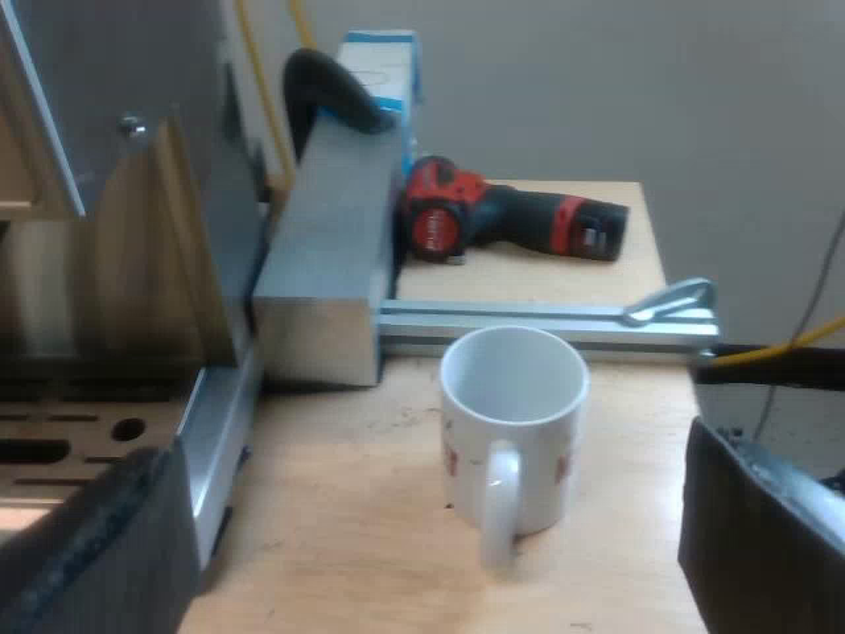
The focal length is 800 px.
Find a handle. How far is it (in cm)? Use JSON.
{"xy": [499, 509], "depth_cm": 40.5}
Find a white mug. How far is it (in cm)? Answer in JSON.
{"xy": [515, 383], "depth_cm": 49.1}
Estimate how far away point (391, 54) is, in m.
0.859
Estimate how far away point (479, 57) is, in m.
1.250
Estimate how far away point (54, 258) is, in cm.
46.7
